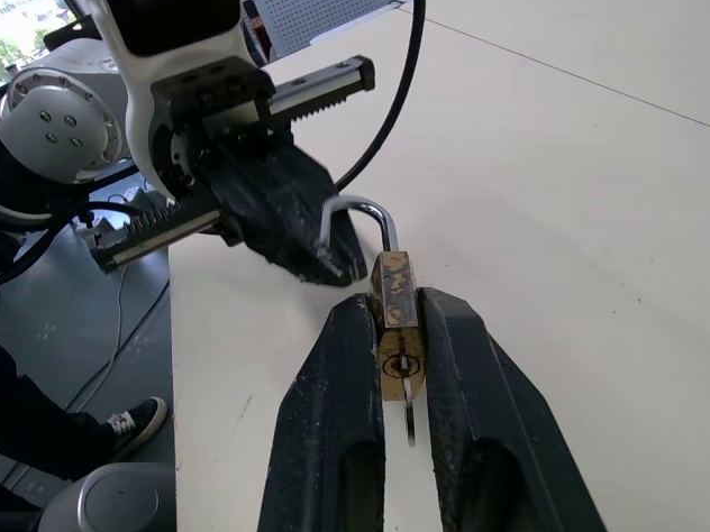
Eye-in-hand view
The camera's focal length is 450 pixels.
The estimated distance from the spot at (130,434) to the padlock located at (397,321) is 1106 millimeters.
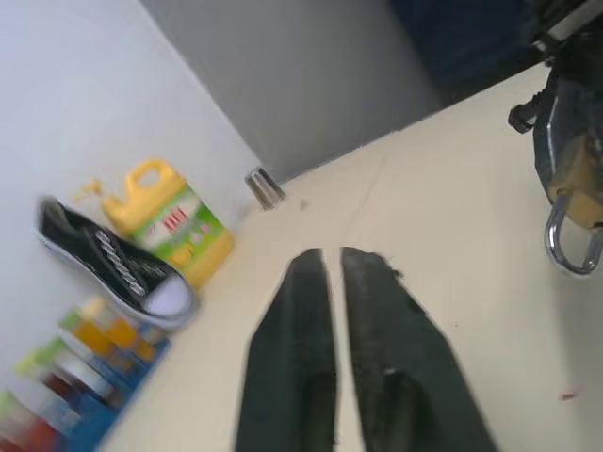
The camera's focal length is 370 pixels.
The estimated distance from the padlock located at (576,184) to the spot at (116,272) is 521 millimeters.
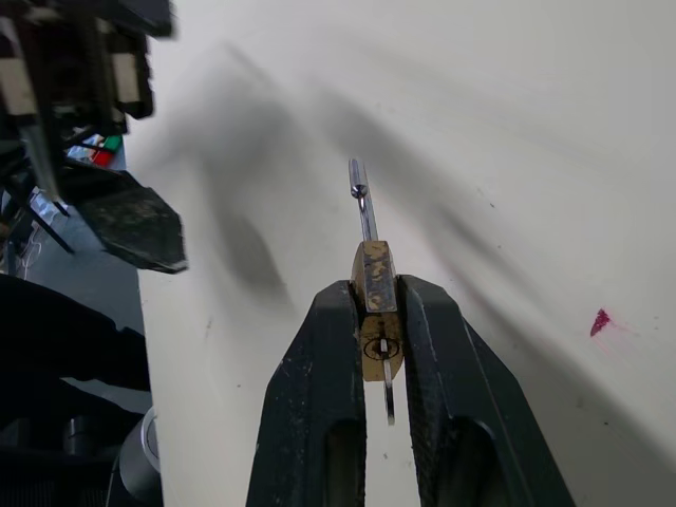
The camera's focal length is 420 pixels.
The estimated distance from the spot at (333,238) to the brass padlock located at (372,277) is 85 millimeters.
